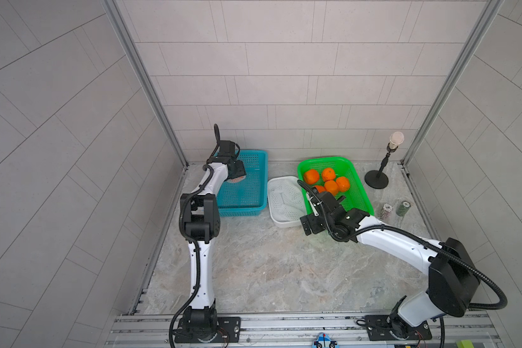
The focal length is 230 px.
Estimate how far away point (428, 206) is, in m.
1.087
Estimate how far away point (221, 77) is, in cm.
92.3
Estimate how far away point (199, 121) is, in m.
1.071
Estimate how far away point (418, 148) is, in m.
1.157
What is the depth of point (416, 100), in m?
0.996
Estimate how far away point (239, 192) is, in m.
1.098
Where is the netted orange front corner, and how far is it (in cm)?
(343, 183), 106.1 cm
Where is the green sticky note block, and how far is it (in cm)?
(463, 345), 68.9 cm
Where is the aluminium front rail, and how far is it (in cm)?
(265, 337), 72.8 cm
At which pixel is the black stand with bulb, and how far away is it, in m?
(376, 179), 1.141 m
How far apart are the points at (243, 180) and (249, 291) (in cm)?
45.2
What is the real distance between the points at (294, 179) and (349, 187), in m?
0.254
